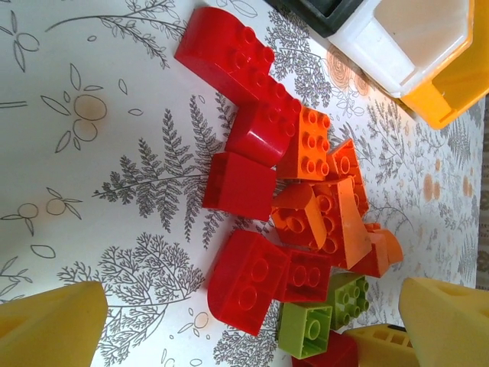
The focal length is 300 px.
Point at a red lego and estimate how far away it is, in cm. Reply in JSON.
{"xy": [245, 278], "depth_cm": 15.8}
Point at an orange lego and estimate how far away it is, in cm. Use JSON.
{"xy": [296, 214], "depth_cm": 18.6}
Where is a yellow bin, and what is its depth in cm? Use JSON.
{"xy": [471, 68], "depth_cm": 34.0}
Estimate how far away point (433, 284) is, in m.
0.083
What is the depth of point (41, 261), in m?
0.115
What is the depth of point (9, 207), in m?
0.108
